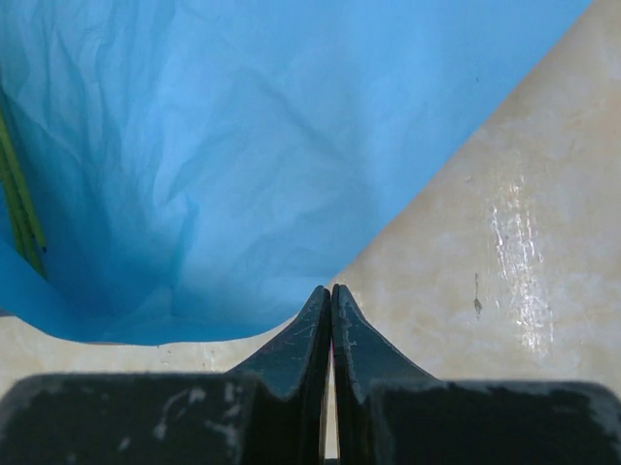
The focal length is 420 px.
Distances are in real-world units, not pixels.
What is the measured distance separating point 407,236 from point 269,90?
11.7 centimetres

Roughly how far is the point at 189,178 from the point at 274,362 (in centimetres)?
20.4

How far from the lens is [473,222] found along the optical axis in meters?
0.23

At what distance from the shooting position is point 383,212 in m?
0.24

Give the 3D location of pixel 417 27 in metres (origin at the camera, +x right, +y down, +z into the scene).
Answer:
(0.059, -0.113, 0.227)

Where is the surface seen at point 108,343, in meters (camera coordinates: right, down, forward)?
(-0.122, 0.067, 0.262)

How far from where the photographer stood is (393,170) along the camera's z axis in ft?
0.77

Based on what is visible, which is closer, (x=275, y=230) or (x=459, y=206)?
(x=459, y=206)

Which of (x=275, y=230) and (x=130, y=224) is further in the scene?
(x=130, y=224)

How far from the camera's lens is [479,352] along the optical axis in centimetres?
22.9

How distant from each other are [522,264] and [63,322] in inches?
10.59

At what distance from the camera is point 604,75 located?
204 millimetres

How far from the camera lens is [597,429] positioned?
1.14 inches

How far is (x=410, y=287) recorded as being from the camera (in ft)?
0.78

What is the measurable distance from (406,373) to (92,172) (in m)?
0.27

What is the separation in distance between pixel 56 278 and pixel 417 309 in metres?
0.23

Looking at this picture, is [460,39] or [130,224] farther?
[130,224]

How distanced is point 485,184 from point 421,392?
21.3 centimetres

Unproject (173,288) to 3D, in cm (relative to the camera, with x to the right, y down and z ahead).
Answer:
(-8.5, 3.5, 26.9)

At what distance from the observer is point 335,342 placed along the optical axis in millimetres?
92

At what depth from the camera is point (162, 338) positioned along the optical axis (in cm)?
26.0
